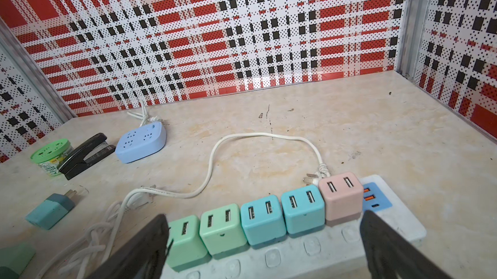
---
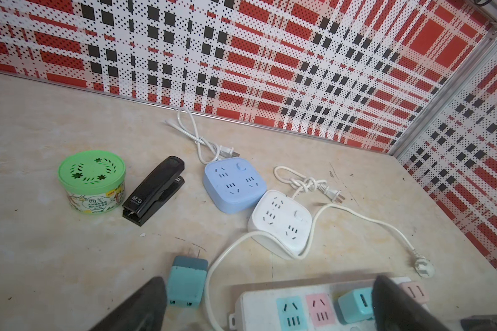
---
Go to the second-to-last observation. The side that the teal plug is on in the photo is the left.
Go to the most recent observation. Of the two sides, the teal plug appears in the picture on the right.
